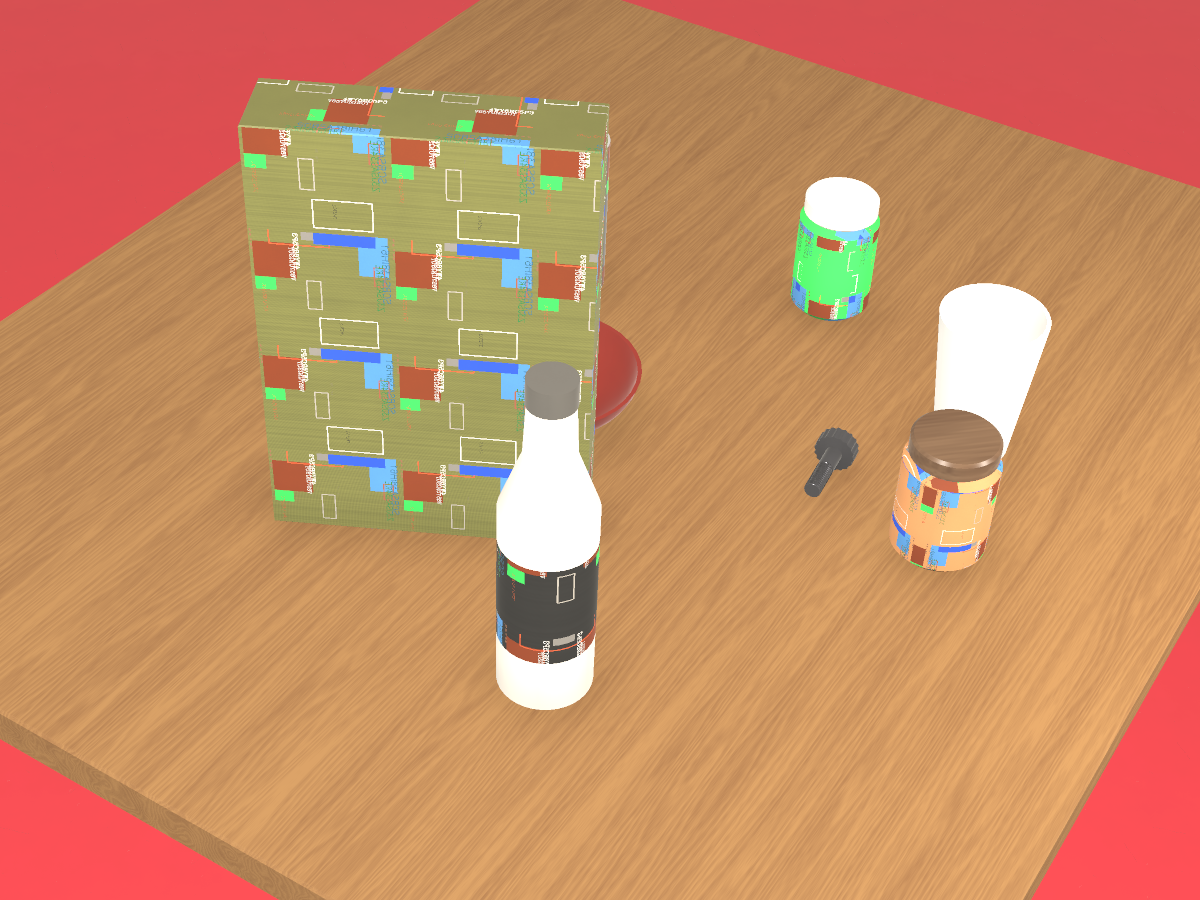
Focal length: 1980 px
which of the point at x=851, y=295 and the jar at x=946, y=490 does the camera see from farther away the point at x=851, y=295
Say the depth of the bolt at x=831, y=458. 1.35 meters
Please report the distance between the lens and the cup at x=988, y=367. 1.32 meters
